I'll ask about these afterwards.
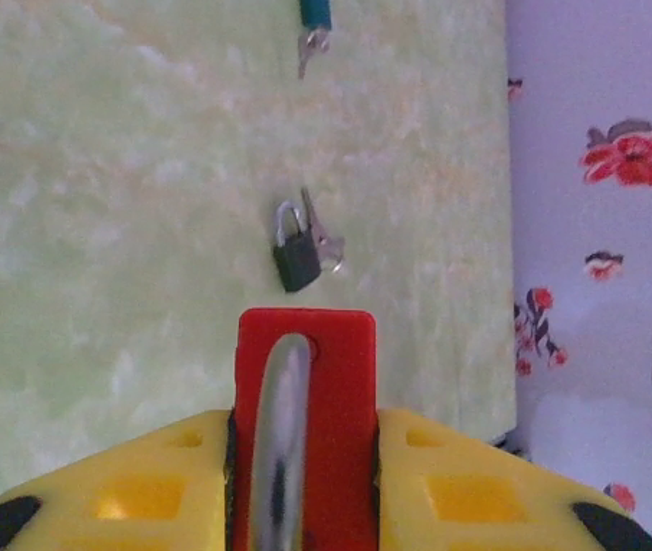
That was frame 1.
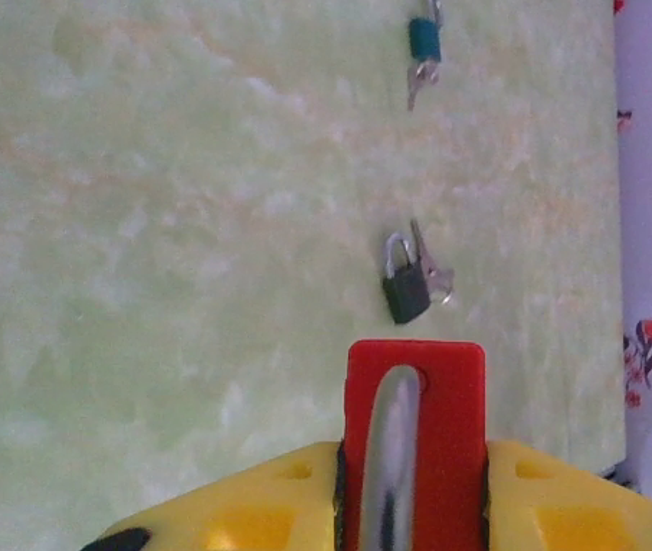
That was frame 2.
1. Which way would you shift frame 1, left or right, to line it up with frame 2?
Right.
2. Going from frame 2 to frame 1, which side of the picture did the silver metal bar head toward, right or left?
Left.
